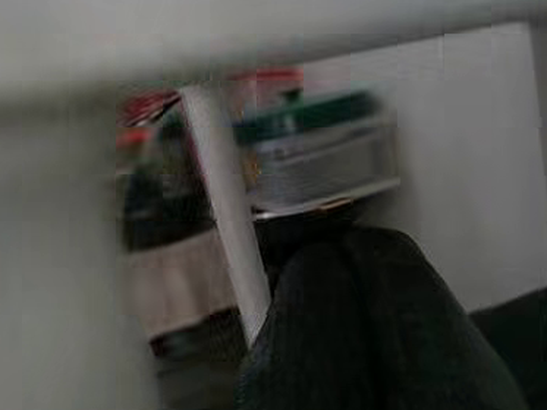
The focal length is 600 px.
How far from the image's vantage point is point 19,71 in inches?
3.29

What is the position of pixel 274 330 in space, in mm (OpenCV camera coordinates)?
(0, 15, 70)

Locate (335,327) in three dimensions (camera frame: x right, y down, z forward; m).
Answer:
(0.007, 0.014, 0.069)

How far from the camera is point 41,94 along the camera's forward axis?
8.5 cm

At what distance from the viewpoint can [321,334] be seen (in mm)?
68

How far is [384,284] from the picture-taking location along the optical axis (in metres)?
0.07

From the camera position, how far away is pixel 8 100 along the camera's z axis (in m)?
0.09

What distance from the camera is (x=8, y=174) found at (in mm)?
92

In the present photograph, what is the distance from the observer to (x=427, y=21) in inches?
3.42

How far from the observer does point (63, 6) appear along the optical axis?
0.08 meters

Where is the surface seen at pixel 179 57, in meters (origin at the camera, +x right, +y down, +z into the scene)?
(-0.013, -0.021, 0.084)

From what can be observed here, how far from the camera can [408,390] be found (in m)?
0.06
